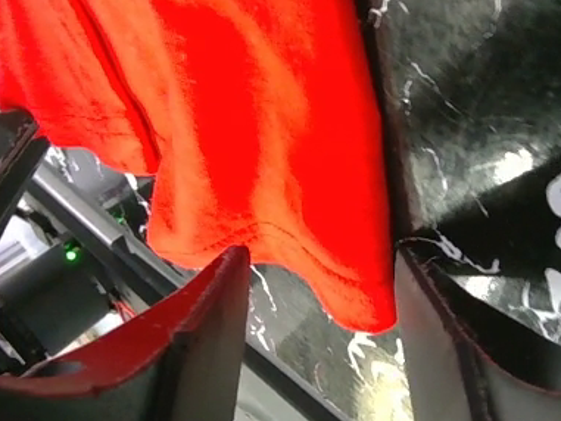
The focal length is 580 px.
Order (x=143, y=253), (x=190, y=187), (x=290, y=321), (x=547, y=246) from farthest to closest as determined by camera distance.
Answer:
(x=143, y=253) → (x=290, y=321) → (x=190, y=187) → (x=547, y=246)

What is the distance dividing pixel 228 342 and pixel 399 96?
0.061 metres

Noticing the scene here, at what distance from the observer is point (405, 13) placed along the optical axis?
10.2cm

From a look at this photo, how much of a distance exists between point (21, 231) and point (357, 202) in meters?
0.416

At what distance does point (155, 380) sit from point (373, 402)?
0.171 m

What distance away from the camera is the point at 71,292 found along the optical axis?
40.0 cm

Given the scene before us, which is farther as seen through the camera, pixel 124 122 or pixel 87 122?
pixel 87 122

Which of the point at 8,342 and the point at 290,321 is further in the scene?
the point at 8,342

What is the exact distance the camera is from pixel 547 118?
3.67 inches

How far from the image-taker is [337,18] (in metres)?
0.109

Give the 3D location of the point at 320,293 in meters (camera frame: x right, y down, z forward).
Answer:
(0.012, 0.024, 0.170)

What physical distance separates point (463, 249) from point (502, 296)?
0.014 metres

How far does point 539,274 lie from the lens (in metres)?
0.117

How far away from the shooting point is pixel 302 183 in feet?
0.475

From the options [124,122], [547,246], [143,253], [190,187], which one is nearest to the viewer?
[547,246]

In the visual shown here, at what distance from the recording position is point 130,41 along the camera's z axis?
184mm

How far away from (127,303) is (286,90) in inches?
12.53

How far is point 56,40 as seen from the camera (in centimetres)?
21.9

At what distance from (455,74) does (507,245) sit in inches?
1.57

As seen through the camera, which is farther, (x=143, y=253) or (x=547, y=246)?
(x=143, y=253)

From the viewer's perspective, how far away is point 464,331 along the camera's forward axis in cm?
8.8

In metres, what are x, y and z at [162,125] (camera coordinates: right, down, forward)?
(-0.041, -0.030, 0.203)

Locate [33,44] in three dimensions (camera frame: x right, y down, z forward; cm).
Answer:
(-10.0, -6.7, 23.8)
